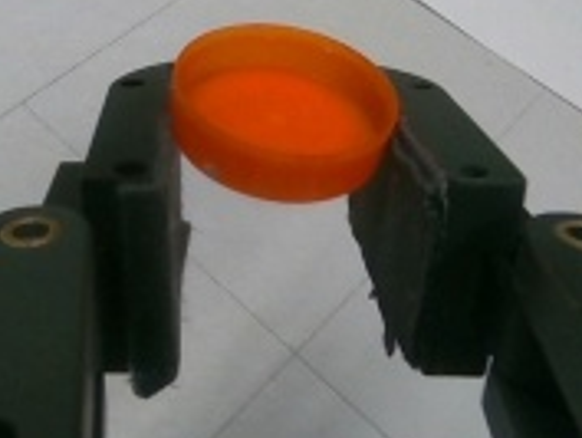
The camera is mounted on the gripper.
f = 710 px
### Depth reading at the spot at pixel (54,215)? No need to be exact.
8 cm

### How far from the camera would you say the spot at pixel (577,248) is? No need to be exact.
8 cm

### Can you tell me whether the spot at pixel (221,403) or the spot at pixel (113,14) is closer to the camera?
the spot at pixel (221,403)

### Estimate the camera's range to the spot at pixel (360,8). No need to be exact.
20 cm

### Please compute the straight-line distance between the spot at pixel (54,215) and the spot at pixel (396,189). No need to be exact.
4 cm

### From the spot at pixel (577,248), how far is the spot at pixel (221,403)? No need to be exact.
8 cm

